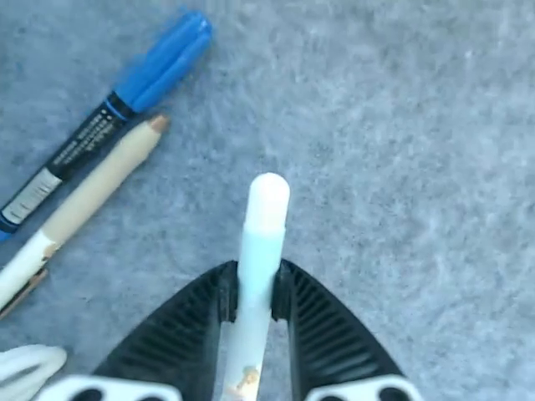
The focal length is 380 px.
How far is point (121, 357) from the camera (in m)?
0.083
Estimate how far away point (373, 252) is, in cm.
15.5
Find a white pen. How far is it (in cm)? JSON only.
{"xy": [264, 225], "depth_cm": 11.4}
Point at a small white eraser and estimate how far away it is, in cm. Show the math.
Position in the image: (268, 202)
Opposite edges: (263, 232), (272, 173)
Size in pixels = √((272 − 263)² + (232 − 173)²) = 60 px
Physical size ≈ 1.8 cm
Distance from the camera = focal length × physical size / size in pixels = 380 × 1.8 / 60 = 11.4 cm
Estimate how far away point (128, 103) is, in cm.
13.5
